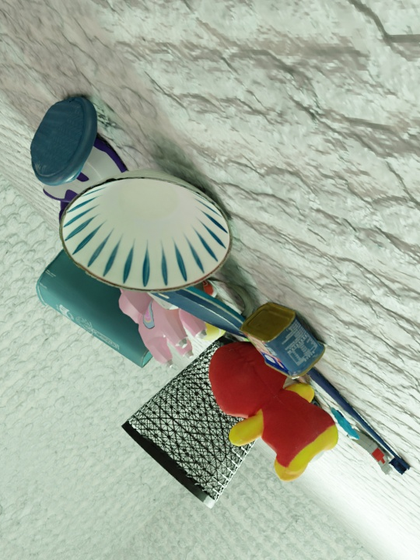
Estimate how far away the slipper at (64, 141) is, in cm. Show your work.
Opposite edges: (85, 98), (43, 184)
Real span parallel to the image plane ≈ 11.2 cm
Span in the image = sqrt((85 - 43)^2 + (184 - 98)^2) = 96 px
Focal length ≈ 710 px
Distance = focal length * real span / span in the image = 710 * 11.2 / 96 = 82.8 cm
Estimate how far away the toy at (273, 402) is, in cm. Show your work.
Opposite edges: (211, 356), (334, 446)
Real span parallel to the image plane ≈ 22.0 cm
Span in the image = sqrt((334 - 211)^2 + (446 - 356)^2) = 152 px
Distance = focal length * real span / span in the image = 710 * 22.0 / 152 = 102.8 cm
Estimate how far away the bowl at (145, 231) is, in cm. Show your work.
Opposite edges: (59, 233), (231, 233)
Real span parallel to the image plane ≈ 18.1 cm
Span in the image = 231 - 59 = 172 px
Distance = focal length * real span / span in the image = 710 * 18.1 / 172 = 74.7 cm
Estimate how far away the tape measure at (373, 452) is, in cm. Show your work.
Opposite edges: (354, 429), (392, 467)
Real span parallel to the image plane ≈ 7.7 cm
Span in the image = sqrt((392 - 354)^2 + (467 - 429)^2) = 54 px
Distance = focal length * real span / span in the image = 710 * 7.7 / 54 = 101.2 cm
